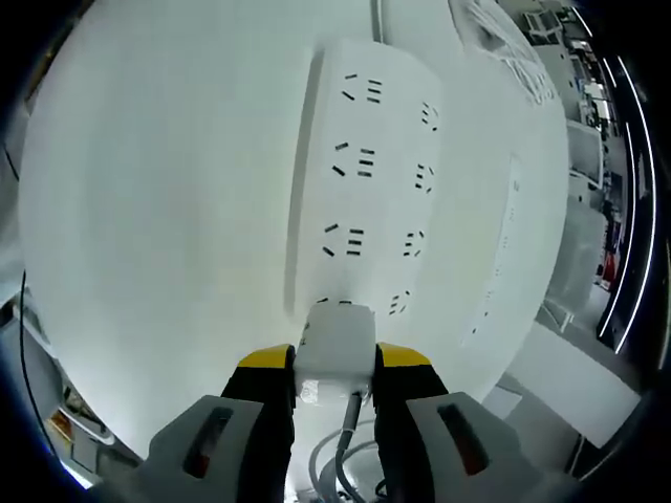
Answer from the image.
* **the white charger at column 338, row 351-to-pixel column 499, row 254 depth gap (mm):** 167
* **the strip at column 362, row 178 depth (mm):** 118
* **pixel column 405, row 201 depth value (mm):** 130
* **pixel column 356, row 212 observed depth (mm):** 123
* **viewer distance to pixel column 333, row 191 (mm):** 120
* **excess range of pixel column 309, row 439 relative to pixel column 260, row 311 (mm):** 91
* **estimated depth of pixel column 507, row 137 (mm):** 203
